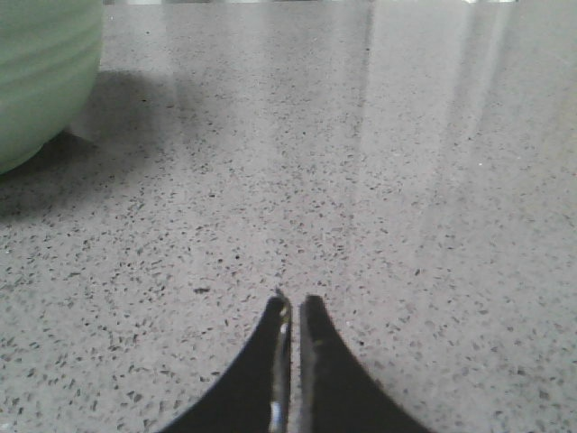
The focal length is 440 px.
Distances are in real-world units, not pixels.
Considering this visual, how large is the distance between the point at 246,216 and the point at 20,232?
103 mm

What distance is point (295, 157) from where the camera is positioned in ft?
0.849

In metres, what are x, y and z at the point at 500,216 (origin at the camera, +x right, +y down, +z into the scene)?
(0.100, 0.004, 0.213)

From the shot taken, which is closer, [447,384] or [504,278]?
[447,384]

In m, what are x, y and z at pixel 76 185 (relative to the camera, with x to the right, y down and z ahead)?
(-0.114, -0.011, 0.234)

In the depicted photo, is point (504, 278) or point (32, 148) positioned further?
point (32, 148)

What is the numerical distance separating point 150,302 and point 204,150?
0.119 m

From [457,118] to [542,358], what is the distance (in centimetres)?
18.7

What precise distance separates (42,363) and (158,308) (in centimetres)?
4.0

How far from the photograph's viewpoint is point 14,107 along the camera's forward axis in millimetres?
194

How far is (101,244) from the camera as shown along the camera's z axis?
0.647ft

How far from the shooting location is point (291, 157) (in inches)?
10.18

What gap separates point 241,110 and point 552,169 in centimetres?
19.6

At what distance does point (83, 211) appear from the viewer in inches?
8.51

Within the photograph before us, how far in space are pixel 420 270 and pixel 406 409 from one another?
0.062 metres

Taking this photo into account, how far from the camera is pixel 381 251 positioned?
0.193m

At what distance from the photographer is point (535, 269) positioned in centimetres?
18.4

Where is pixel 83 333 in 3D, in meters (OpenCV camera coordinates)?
(-0.074, 0.045, 0.158)

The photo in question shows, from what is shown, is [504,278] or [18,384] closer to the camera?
[18,384]

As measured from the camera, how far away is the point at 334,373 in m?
0.078

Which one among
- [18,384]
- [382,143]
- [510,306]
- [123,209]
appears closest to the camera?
[18,384]

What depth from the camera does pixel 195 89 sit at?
341 mm

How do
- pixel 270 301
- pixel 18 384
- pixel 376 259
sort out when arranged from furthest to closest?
pixel 376 259, pixel 18 384, pixel 270 301
